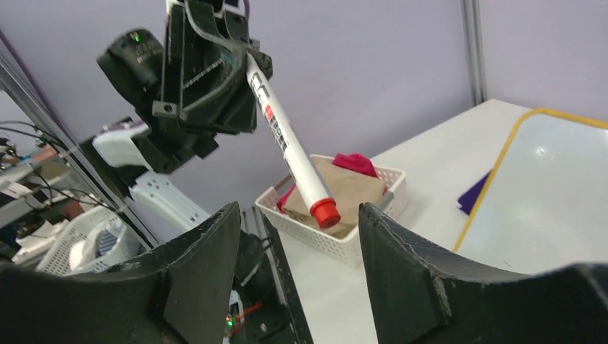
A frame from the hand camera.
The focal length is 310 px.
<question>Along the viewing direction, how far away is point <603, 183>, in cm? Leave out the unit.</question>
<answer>27.9</answer>
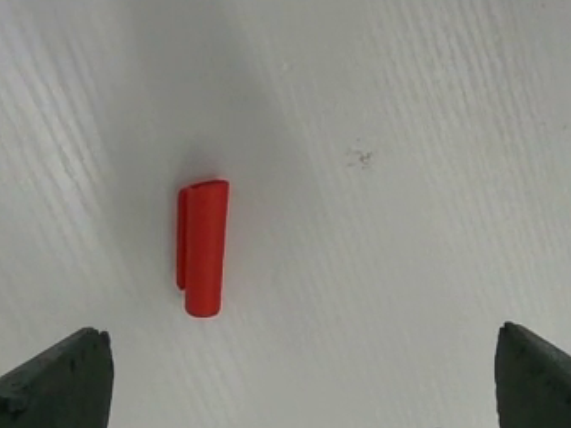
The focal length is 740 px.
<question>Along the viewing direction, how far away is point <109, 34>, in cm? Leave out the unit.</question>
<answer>20.3</answer>
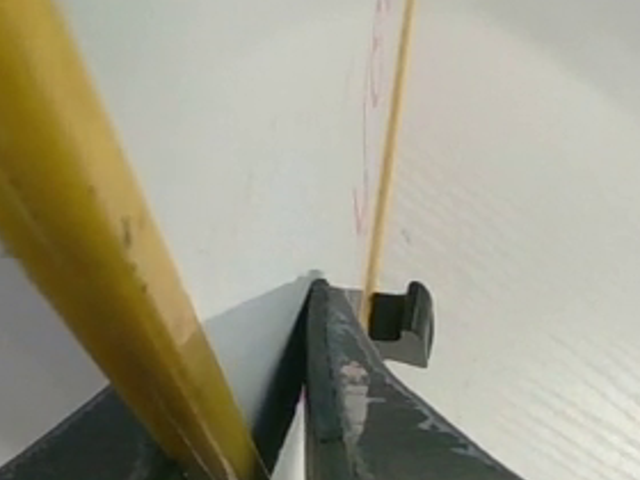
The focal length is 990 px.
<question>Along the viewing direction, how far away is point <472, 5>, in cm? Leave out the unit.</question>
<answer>34.8</answer>
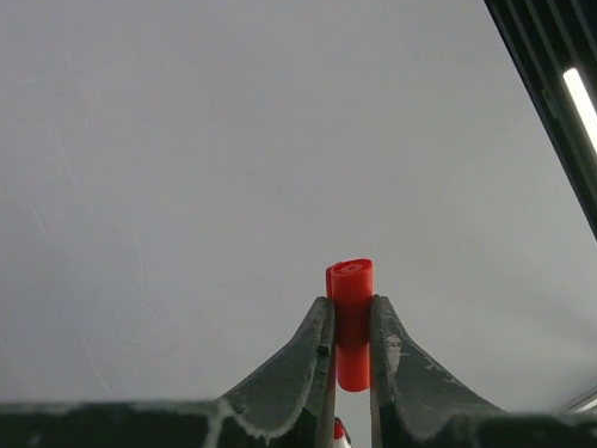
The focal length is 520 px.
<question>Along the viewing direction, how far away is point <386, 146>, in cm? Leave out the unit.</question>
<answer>80.6</answer>
